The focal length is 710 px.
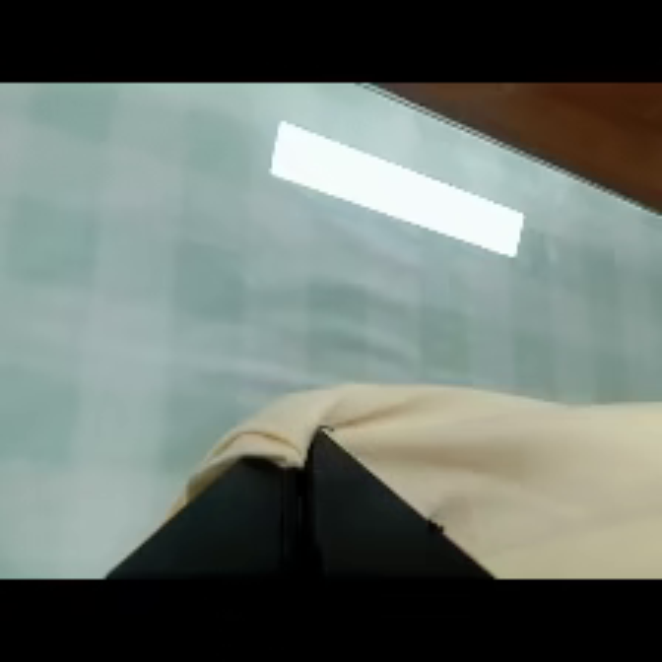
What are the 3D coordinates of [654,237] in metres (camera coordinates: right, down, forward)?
(0.287, -0.087, 0.586)

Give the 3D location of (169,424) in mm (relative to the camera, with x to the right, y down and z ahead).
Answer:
(-64, 38, 330)

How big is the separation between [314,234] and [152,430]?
0.150 metres

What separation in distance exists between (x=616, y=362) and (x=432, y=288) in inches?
6.75

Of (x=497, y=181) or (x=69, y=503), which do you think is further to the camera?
(x=497, y=181)

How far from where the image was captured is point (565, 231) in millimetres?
528

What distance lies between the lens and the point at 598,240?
0.546 m

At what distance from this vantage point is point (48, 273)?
32.1 cm

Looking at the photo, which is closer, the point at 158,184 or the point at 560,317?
the point at 158,184

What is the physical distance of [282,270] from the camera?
0.387 m

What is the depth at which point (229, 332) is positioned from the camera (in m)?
0.359

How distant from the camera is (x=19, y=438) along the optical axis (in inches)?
11.62

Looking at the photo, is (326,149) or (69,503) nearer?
(69,503)

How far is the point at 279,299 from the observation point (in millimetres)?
381

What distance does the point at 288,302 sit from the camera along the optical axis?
38.3 centimetres

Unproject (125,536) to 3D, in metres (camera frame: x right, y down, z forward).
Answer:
(-0.079, 0.084, 0.305)

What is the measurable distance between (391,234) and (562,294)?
0.151m

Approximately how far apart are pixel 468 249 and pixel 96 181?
0.796 feet

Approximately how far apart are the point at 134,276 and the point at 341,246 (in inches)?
5.02

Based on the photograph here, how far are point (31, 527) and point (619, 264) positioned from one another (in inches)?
18.19

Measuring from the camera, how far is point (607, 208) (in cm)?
56.3
